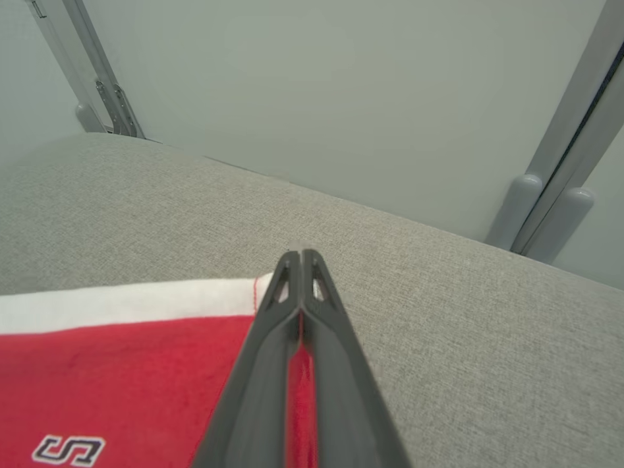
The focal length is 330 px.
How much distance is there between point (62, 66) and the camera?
689 mm

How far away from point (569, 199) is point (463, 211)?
0.474ft

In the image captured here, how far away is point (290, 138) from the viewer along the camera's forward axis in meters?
0.668

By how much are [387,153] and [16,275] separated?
527 millimetres

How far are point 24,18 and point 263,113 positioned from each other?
1.691ft

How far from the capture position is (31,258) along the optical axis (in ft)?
0.774

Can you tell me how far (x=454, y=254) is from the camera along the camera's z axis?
24.5 centimetres

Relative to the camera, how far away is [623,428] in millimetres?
156

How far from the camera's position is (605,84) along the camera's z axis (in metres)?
0.394

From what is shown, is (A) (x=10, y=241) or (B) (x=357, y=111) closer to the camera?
(A) (x=10, y=241)

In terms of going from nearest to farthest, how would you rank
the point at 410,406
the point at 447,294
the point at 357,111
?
the point at 410,406 → the point at 447,294 → the point at 357,111

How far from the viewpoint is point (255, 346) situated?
69mm

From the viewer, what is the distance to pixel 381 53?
483 millimetres

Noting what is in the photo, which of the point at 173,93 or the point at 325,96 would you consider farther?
the point at 173,93

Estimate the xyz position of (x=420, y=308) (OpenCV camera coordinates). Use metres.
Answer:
(0.066, 0.045, 0.204)

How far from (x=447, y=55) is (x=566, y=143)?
7.63 inches

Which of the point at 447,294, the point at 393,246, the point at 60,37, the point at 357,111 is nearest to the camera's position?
the point at 447,294

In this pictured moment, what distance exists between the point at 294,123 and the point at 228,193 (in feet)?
1.279

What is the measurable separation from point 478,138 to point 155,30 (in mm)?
656

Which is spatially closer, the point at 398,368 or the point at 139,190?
the point at 398,368

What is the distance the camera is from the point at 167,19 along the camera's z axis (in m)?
0.625

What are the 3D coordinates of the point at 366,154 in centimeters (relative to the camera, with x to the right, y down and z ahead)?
(9.9, -14.3, 60.4)

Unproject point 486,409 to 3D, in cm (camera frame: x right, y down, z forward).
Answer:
(8.3, 8.4, 16.2)
